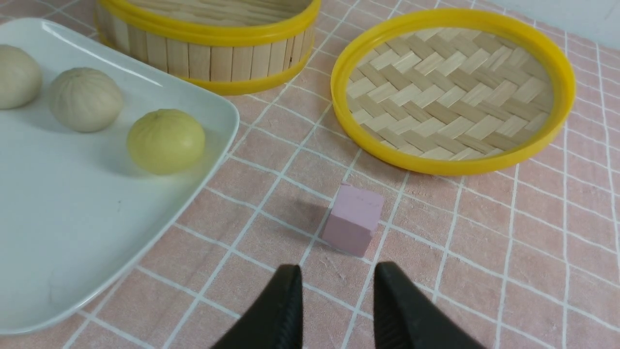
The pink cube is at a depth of 31 centimeters.
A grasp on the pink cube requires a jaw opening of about 3 centimeters.
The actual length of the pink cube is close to 5 centimeters.
